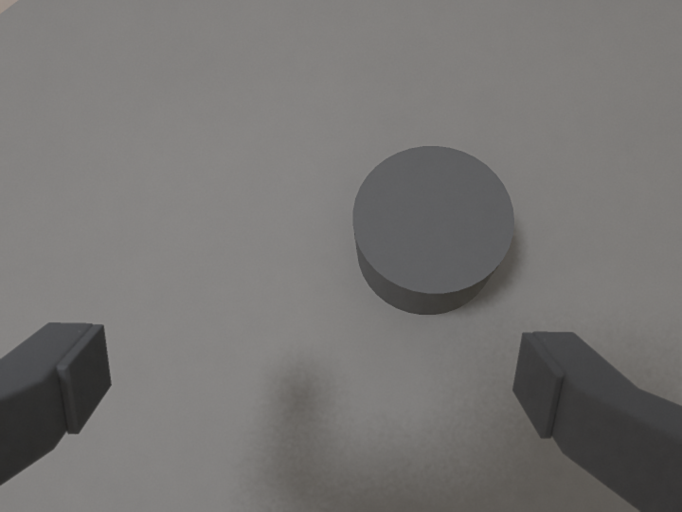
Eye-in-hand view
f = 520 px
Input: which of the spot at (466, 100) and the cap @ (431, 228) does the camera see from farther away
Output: the spot at (466, 100)
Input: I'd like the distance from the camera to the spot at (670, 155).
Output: 8 in
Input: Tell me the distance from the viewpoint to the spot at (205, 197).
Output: 8 in
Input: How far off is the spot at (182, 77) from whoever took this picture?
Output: 9 in
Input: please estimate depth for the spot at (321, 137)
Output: 9 in
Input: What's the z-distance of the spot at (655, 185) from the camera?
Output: 8 in
